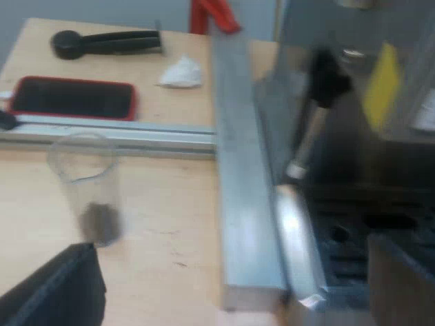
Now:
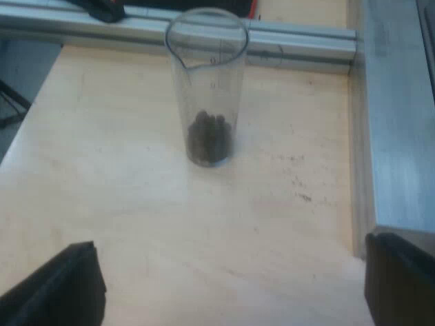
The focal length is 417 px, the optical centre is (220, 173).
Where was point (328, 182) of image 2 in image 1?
[199, 249]
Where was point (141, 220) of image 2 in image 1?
hidden
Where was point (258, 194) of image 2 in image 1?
[143, 267]
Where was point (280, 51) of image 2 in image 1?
[156, 145]
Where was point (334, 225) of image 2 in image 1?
[204, 285]
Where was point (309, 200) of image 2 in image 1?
[185, 266]
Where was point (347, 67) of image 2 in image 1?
[210, 155]
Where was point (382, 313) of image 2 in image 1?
on the gripper
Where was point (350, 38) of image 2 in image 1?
[209, 133]
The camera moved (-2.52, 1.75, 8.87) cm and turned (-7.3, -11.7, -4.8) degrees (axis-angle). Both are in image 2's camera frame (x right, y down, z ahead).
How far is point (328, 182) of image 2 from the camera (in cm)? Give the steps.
In image 1: (199, 249)
Lens distortion: small
Corrected for the turn = (199, 249) rotated by (7.3, 11.7, 4.8) degrees = (280, 197)
Disparity in x = 280 - 328 = -48 px
Pixels from centre = 280 - 220 = 60 px
Depth = (focal length * move right - pixels from centre * move ahead) / disparity = (417 * (-2.52) - 60 * 8.87) / (-48) = (-1050.84 - 532.2) / (-48) = -1583.04 / (-48) = 33.0 cm
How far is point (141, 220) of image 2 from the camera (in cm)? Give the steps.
In image 1: hidden, so can't triangulate
Depth ≈ 31.4 cm
